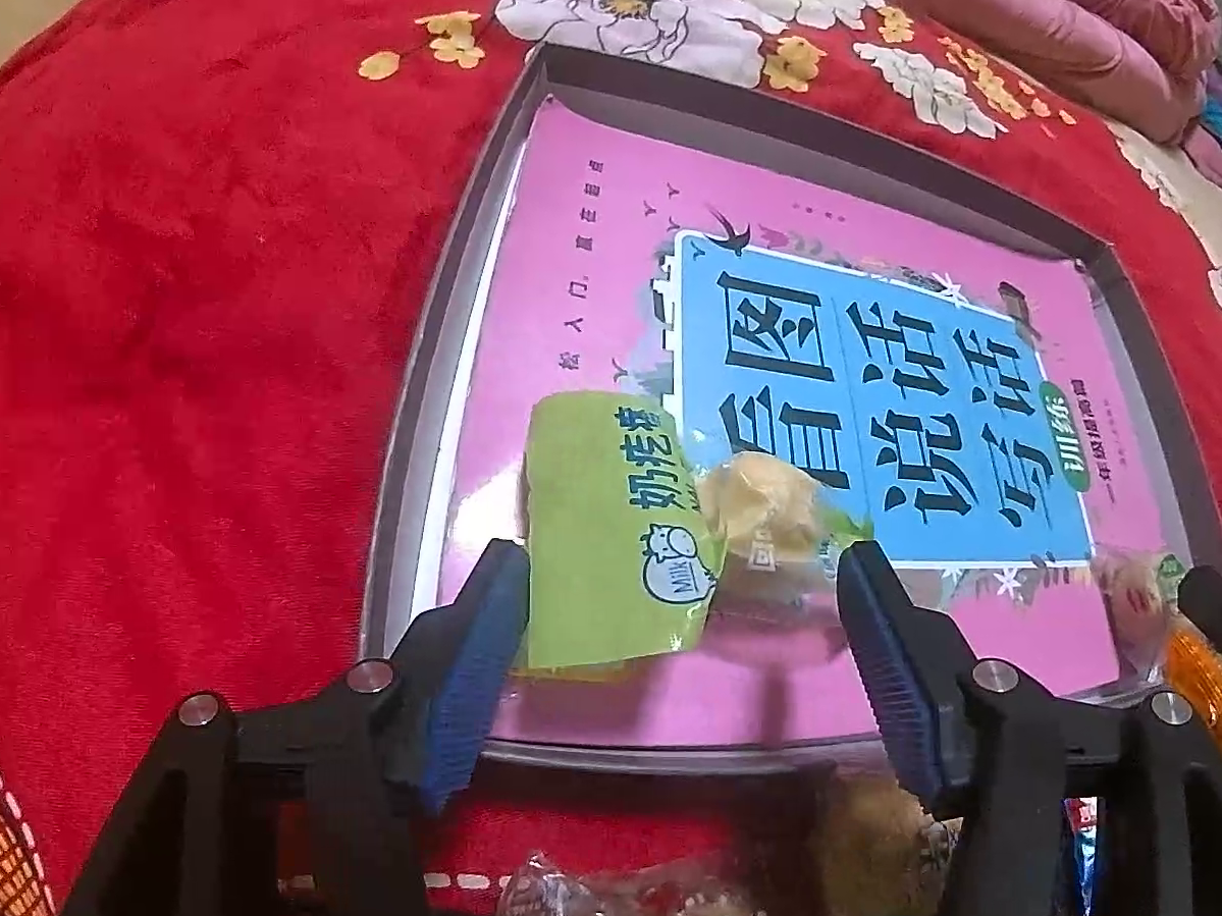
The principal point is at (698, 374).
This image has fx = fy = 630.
> Assuming the axes x right, y down, z forward, what is the location of the green milk-candy packet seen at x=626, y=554 in cm relative to the camera?
[-1.2, 3.0, 11.4]
